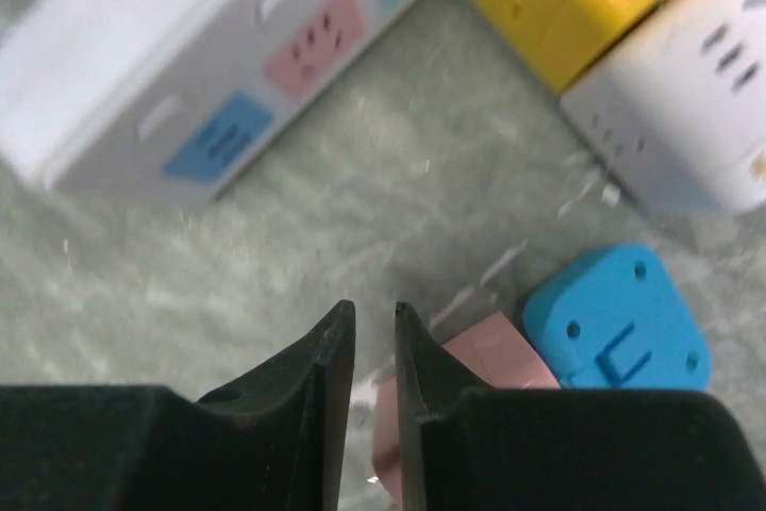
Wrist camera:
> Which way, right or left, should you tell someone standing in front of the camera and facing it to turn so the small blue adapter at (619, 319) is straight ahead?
left
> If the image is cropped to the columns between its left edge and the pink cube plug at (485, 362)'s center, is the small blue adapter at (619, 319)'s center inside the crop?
no
